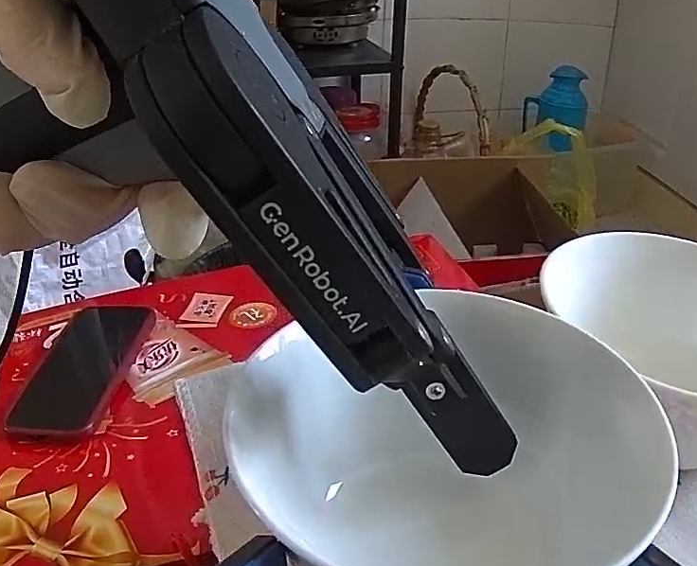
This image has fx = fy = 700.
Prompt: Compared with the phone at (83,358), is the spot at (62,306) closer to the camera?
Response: No

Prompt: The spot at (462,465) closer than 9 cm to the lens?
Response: No

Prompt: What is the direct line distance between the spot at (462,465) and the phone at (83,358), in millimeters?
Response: About 454 mm

